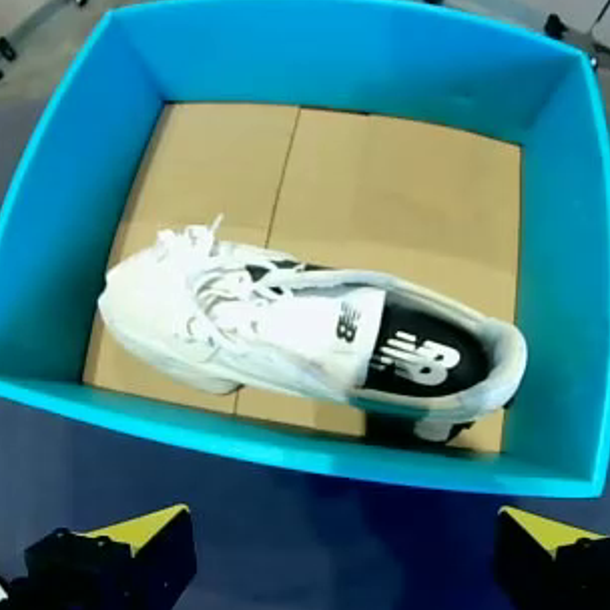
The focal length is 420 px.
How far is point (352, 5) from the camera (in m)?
0.21
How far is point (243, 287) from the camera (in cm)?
24.2
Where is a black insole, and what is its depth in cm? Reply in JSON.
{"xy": [426, 358], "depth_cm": 27.8}
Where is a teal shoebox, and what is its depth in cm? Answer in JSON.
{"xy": [346, 53], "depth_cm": 26.7}
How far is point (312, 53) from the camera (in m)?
0.27
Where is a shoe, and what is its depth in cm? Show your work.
Location: (225, 318)
Edge pixels: (292, 394), (331, 270)
Size in the image = √((331 − 292)² + (394 − 270)²) = 130 px
Physical size ≈ 7.2 cm
Distance = focal length × physical size ÷ size in the image = 420 × 7.2 ÷ 130 = 23.3 cm
